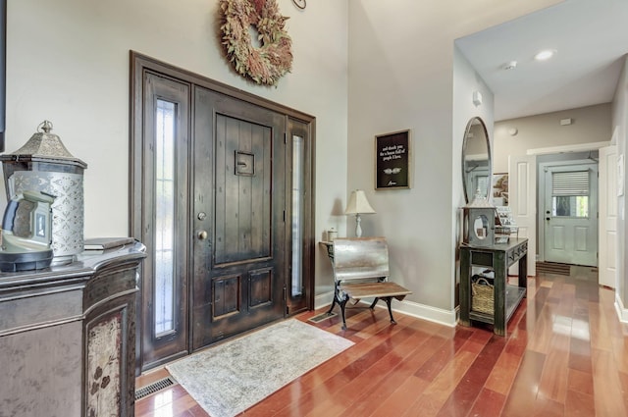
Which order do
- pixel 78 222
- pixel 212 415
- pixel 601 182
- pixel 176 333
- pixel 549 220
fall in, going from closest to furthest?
1. pixel 78 222
2. pixel 212 415
3. pixel 176 333
4. pixel 601 182
5. pixel 549 220

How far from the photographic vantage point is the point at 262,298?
2820 mm

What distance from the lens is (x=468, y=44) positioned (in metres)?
2.96

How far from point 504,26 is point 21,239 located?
3.58 metres

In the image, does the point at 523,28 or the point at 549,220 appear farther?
the point at 549,220

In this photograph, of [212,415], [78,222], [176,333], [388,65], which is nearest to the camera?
[78,222]

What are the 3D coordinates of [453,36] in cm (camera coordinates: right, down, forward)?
(136, -167, 291)

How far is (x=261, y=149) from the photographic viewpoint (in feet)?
9.18

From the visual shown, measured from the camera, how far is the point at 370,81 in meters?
3.54

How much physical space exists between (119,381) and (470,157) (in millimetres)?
3538

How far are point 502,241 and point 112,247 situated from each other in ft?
11.4

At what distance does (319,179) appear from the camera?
11.1ft

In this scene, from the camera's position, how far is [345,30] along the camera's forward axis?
3.72 m

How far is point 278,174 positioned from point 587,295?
4.26m

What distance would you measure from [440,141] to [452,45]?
0.93m

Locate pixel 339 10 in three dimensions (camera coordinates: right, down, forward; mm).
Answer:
(301, -2385, 3594)

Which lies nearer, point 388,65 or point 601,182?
point 388,65

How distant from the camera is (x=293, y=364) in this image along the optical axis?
2146 mm

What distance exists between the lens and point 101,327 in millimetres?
1062

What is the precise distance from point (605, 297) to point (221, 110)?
5013mm

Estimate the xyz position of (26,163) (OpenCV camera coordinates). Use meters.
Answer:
(-1.00, -0.16, 1.04)

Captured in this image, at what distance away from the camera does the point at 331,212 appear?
355 cm

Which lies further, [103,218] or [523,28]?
[523,28]
